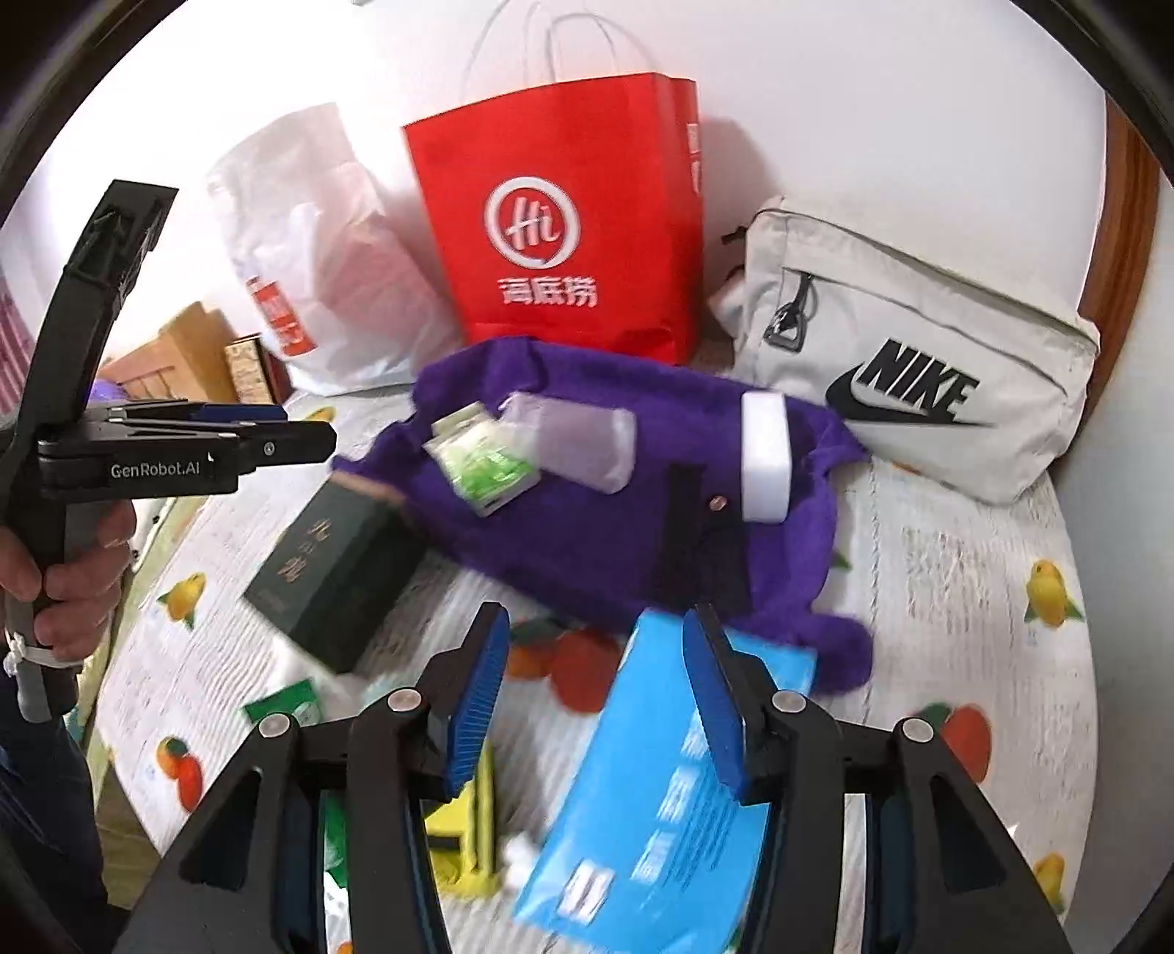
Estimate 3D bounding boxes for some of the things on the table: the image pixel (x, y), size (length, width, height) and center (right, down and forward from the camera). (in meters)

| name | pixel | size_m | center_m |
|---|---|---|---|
| green packet | [469, 445] | [0.086, 0.054, 0.039] | [-0.080, -0.008, 0.337] |

